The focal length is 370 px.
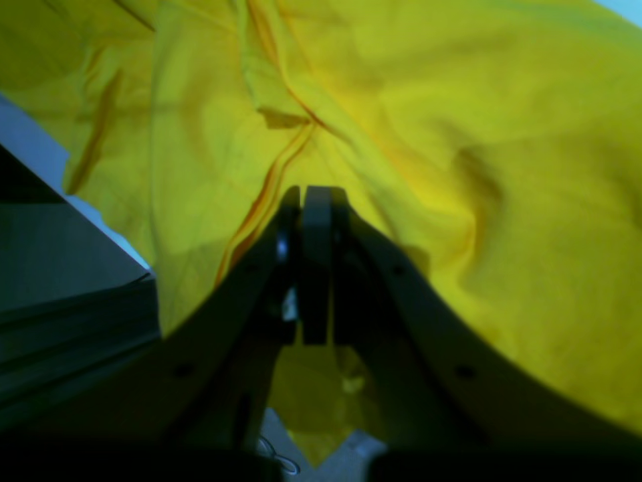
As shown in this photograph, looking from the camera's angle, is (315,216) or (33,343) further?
(33,343)

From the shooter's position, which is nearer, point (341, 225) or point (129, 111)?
point (341, 225)

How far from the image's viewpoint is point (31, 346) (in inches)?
8.86

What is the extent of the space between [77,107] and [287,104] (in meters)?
0.132

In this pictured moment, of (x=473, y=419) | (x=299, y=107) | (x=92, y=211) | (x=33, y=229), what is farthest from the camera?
(x=33, y=229)

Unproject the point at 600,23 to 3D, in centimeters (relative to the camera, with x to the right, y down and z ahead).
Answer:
(8.8, -6.9, 11.4)

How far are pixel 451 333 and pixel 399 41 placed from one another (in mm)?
116

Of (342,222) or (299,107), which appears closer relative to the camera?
(342,222)

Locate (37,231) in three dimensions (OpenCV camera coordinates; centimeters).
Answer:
(-97.8, -3.3, 126.2)

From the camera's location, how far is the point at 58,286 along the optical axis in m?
1.247

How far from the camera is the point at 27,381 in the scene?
0.695ft

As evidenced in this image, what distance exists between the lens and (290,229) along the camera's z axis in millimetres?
95

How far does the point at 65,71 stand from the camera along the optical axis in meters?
0.204

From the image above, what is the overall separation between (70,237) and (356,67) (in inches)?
52.80

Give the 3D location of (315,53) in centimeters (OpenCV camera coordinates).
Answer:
(-0.2, -7.6, 15.0)

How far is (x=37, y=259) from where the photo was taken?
1278 millimetres

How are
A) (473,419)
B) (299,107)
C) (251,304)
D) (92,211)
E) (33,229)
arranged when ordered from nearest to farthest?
(473,419) < (251,304) < (299,107) < (92,211) < (33,229)

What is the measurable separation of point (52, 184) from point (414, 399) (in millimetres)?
247

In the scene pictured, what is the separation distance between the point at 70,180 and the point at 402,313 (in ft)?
0.668

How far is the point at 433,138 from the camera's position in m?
0.136

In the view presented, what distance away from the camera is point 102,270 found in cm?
115.2

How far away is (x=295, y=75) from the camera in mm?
148

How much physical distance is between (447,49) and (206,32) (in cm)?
10.4
